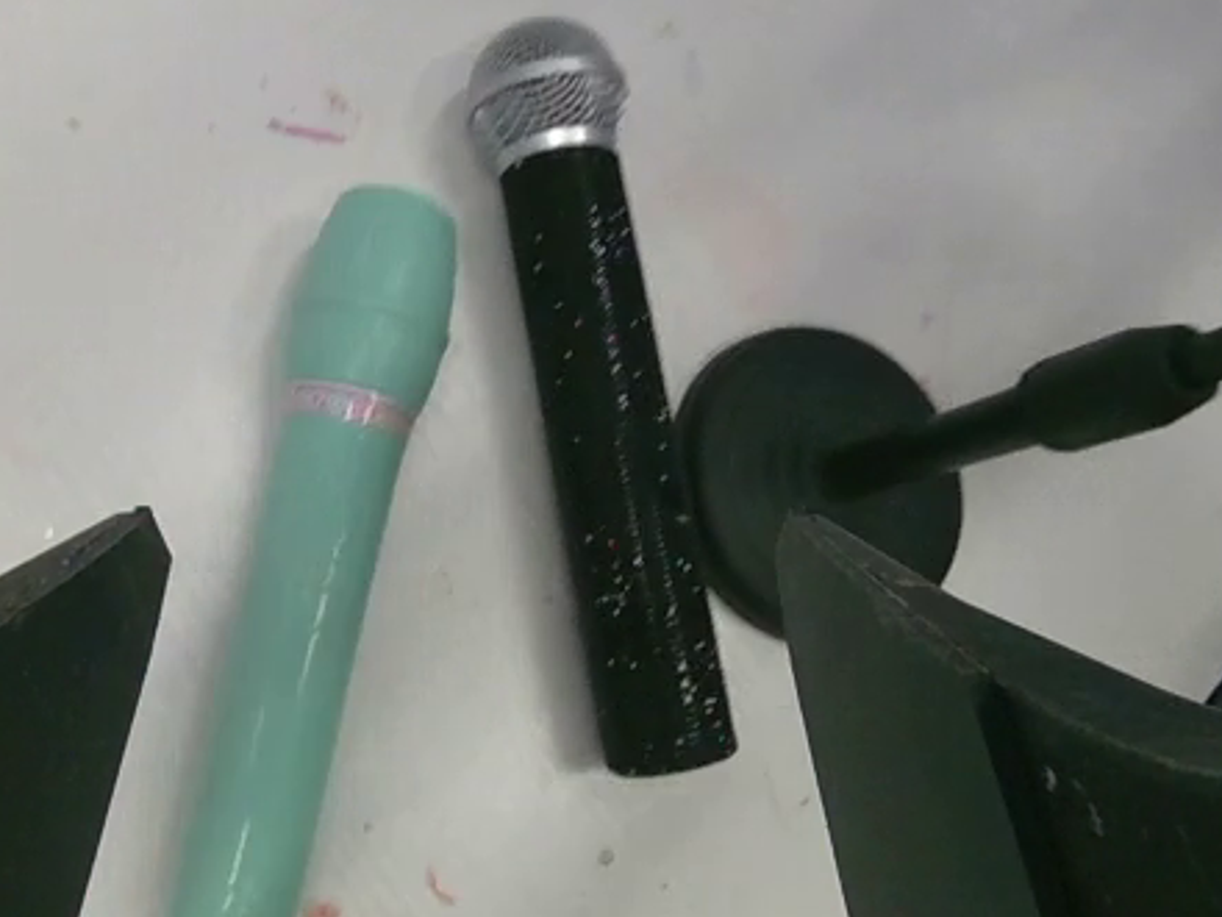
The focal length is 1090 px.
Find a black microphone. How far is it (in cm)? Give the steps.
Position in the image: (548, 87)
Edges: (533, 20), (660, 773)
Apparent size = √((660 − 533)² + (773 − 20)²) = 764 px
Physical size ≈ 22.3 cm
Depth = focal length × physical size ÷ apparent size = 1090 × 22.3 ÷ 764 = 31.8 cm
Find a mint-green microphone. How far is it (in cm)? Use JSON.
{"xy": [376, 295], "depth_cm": 29.5}
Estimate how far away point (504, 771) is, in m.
0.318
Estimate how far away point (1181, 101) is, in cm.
49.3
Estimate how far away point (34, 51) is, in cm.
32.3
